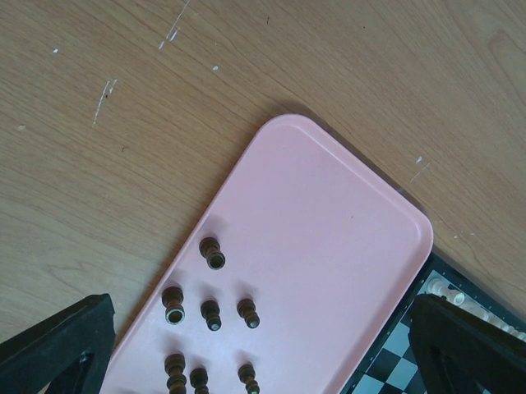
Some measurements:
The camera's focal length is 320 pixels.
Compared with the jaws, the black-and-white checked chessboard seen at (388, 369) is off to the right.
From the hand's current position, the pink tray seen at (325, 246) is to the right.
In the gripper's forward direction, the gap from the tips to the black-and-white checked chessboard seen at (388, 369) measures 15.9 cm.
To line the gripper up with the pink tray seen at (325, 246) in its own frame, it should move 5.9 cm right and 9.3 cm down.
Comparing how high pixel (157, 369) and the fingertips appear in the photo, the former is lower.
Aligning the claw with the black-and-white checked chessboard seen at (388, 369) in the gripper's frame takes 13.5 cm right and 23.6 cm down.
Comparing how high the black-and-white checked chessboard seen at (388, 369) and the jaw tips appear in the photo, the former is lower.
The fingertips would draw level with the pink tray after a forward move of 17.9 cm.
